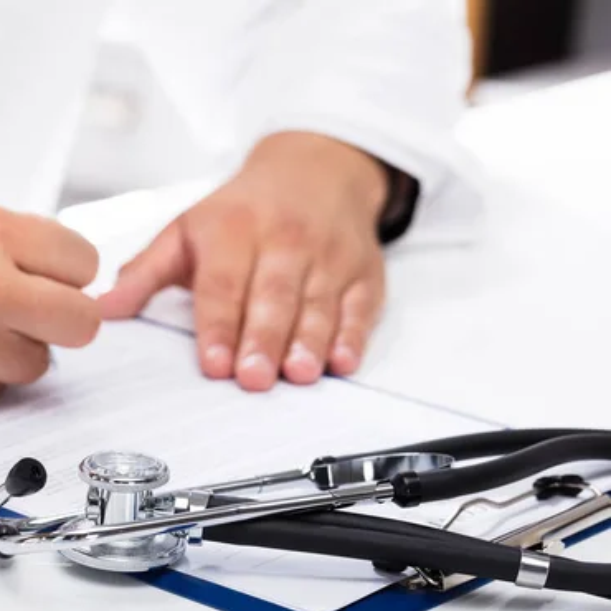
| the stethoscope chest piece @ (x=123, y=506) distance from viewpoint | 66.9 centimeters |
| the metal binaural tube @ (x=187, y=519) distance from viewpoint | 66.1 centimeters |
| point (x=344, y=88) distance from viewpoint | 106.0 centimeters |
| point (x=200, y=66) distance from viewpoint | 121.6 centimeters |
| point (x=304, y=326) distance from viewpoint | 89.4 centimeters |
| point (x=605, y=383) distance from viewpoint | 85.7 centimeters |
